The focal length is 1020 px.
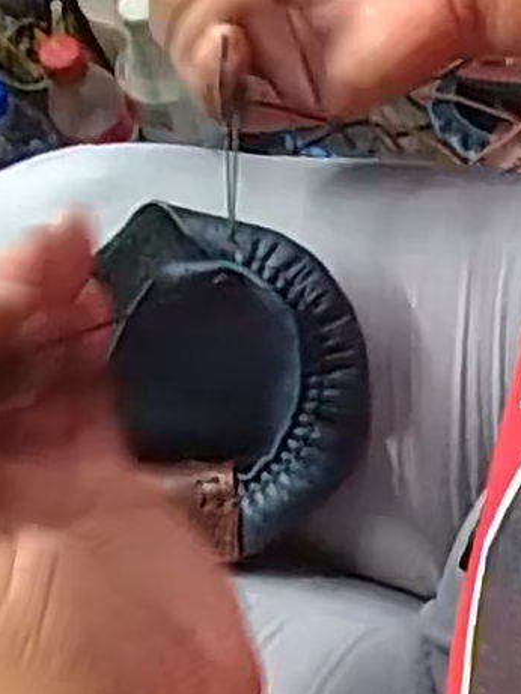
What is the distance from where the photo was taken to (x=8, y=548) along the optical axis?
206 mm

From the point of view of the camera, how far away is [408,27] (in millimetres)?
310

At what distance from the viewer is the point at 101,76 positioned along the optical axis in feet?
2.513

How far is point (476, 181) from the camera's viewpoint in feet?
1.180

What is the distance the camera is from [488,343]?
1.054 feet

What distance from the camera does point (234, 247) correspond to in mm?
312

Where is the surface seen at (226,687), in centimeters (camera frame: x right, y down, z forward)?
(-0.7, 7.4, 22.4)

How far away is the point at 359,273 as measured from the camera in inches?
13.23

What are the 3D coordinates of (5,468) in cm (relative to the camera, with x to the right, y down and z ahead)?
(-5.8, 2.8, 24.3)

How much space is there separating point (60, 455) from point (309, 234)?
4.97 inches

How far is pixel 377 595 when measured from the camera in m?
0.365

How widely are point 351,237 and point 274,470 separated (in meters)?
0.083

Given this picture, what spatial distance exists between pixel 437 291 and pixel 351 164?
0.072m

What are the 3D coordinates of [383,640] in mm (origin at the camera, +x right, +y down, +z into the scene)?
(40, 94, 327)

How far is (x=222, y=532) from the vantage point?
342mm
